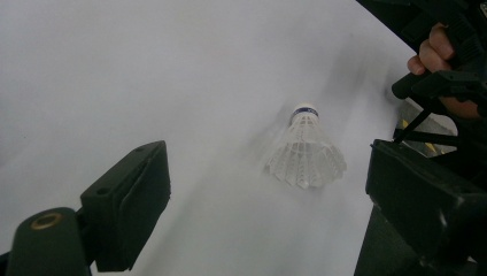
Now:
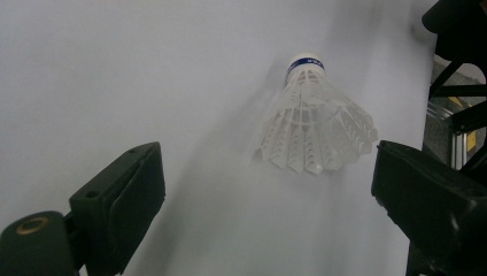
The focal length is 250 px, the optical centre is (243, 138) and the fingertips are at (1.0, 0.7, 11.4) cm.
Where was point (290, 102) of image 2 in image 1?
[294, 139]
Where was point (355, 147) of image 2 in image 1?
[332, 173]
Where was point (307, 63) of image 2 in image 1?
[307, 111]
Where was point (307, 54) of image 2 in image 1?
[307, 104]
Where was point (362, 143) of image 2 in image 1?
[336, 171]
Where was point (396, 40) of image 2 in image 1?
[372, 98]
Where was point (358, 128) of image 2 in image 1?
[335, 160]
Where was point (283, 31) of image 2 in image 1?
[292, 82]
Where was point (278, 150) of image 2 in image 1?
[280, 167]
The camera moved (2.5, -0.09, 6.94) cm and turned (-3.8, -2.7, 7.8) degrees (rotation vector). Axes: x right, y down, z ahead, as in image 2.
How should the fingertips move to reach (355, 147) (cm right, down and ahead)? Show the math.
Same point in image 1: (332, 173)
Lens distortion: small
Corrected for the turn = (332, 173) rotated by (3.8, 2.7, -7.8) degrees = (348, 143)
Shift in x = 348 - 355 = -7 px, too small to triangulate
Depth by eye ≈ 14.8 cm
Right of the camera = (x - centre x) · depth / focal length = (355 - 243) · 14.8 / 250 = 6.6 cm
Down from the camera = (y - centre y) · depth / focal length = (147 - 138) · 14.8 / 250 = 0.5 cm
Offset = (right, down, depth) - fingertips = (6.6, 0.5, 14.8) - (1.0, 0.7, 11.4) = (5.6, -0.2, 3.4) cm
Would closing now pinch that exact spot? no
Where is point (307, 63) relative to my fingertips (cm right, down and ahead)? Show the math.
Same point in image 1: (307, 111)
Lens distortion: small
Corrected for the turn = (307, 111) rotated by (3.8, 2.7, -7.8) degrees = (315, 84)
Shift in y = 84 - 63 = 21 px
Pixels from centre = 84 - 138 = -54 px
Depth = (focal length · move down - pixels from centre · move ahead) / shift = (250 · (-0.09) - (-54) · 6.94) / 21 = (-22.5 - (-374.76)) / 21 = 352.26 / 21 = 16.8 cm
Right of the camera = (x - centre x) · depth / focal length = (307 - 243) · 16.8 / 250 = 4.3 cm
Down from the camera = (y - centre y) · depth / focal length = (63 - 138) · 16.8 / 250 = -5.0 cm
Offset = (right, down, depth) - fingertips = (4.3, -5.0, 16.8) - (1.0, 0.7, 11.4) = (3.3, -5.7, 5.4) cm
Would closing now pinch that exact spot? no
